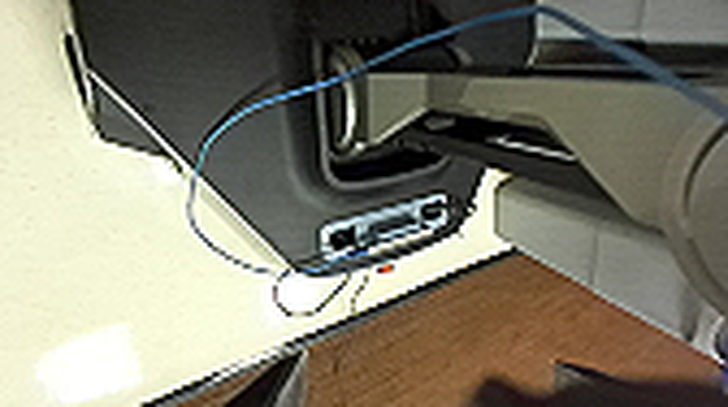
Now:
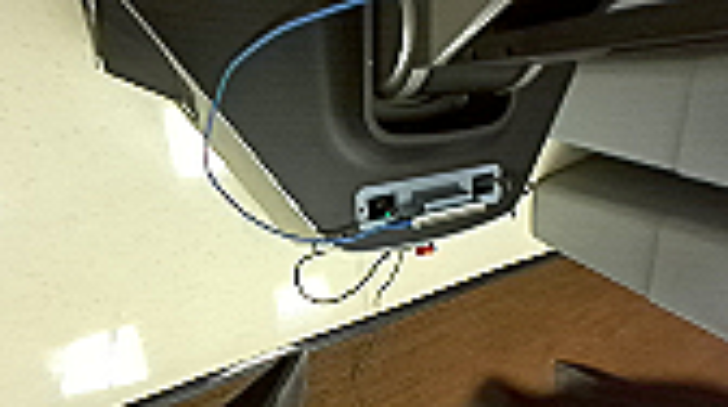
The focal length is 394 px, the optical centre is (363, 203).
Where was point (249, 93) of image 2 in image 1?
[223, 159]
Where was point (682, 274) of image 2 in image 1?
[618, 270]
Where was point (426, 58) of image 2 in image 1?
[366, 136]
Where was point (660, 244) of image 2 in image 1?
[600, 243]
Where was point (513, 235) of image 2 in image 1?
[476, 237]
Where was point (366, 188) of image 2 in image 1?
[328, 225]
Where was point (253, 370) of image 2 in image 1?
[241, 373]
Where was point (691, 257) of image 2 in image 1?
[624, 255]
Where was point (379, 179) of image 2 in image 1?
[338, 217]
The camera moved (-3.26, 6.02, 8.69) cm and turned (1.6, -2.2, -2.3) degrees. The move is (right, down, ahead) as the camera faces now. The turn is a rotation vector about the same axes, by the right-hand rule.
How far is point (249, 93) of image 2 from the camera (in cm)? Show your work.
Same point in image 1: (223, 159)
Lens distortion: small
Corrected for the turn = (223, 159) rotated by (-1.6, 2.2, 2.3) degrees = (242, 165)
Parallax in y = 165 - 93 = 72 px
Pixels from centre = 165 - 203 = -38 px
Depth = (focal length · move down - pixels from centre · move ahead) / parallax = (394 · 6.02 - (-38) · 8.69) / 72 = (2371.88 - (-330.22)) / 72 = 2702.1 / 72 = 37.5 cm
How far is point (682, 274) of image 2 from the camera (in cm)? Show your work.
Same point in image 1: (618, 270)
Lens distortion: small
Corrected for the turn = (618, 270) rotated by (-1.6, 2.2, 2.3) degrees = (638, 294)
Parallax in x = 638 - 682 = -44 px
Pixels from centre = 638 - 363 = 275 px
Depth = (focal length · move right - pixels from centre · move ahead) / parallax = (394 · (-3.26) - 275 · 8.69) / (-44) = (-1284.44 - 2389.75) / (-44) = -3674.19 / (-44) = 83.5 cm
